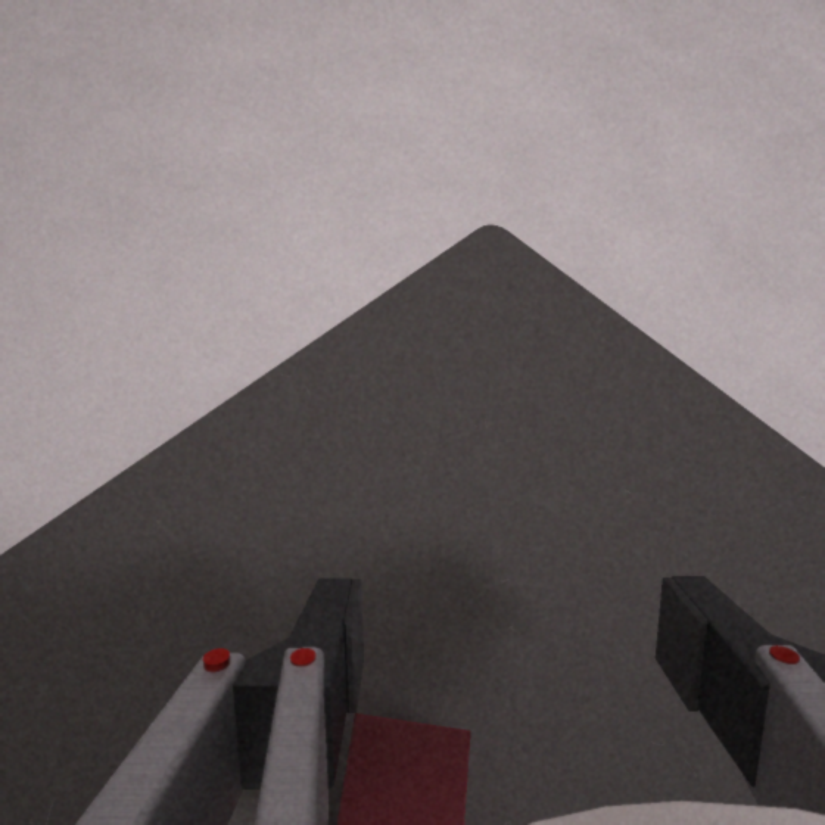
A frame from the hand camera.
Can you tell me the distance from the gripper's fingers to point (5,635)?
0.130 m

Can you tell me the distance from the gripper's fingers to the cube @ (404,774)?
0.040 m

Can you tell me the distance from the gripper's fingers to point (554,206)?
0.186 m

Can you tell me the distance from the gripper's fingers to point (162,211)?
0.200 m

